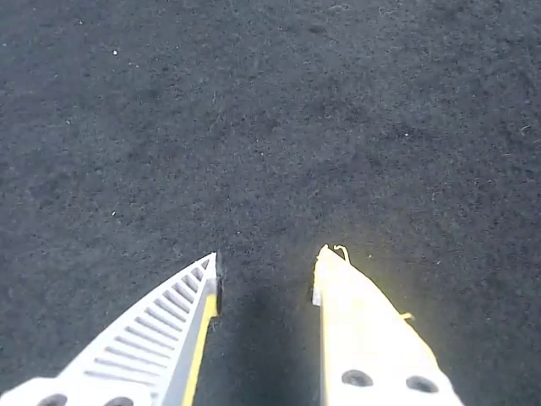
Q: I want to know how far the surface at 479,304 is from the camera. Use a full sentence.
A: From where the picture was taken, the surface at 479,304 is about 0.145 m away.
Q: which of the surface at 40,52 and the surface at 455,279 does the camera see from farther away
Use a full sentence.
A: Comparing how far the surface at 40,52 and the surface at 455,279 are from the camera, the farther is the surface at 40,52.
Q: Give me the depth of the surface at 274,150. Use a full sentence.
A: The camera sees the surface at 274,150 at a depth of 0.161 m.
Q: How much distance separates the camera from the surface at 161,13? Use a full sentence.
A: In camera coordinates, the surface at 161,13 has a depth of 0.178 m.
